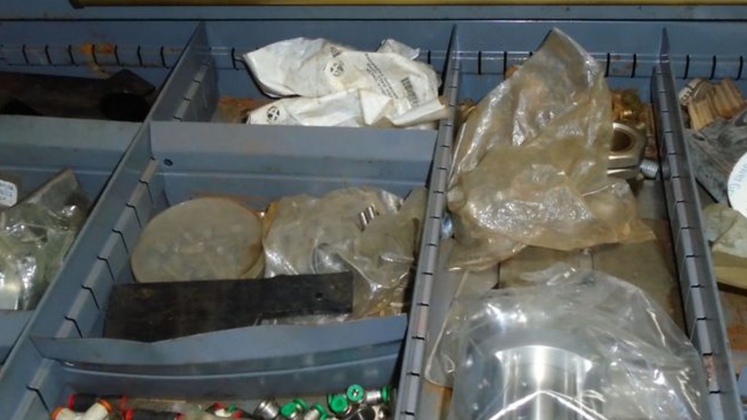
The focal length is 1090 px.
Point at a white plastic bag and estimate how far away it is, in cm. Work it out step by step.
Pixel: (345, 86)
Edge pixels: (255, 77), (437, 93)
Size in the image = sqrt((437 - 255)^2 + (93 - 77)^2) = 183 px
Real size ≈ 15.4 cm
Distance from the camera = focal length * real size / size in the image = 1090 * 15.4 / 183 = 91.7 cm
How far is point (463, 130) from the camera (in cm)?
88.1
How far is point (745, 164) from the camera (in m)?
0.849
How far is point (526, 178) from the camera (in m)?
0.822
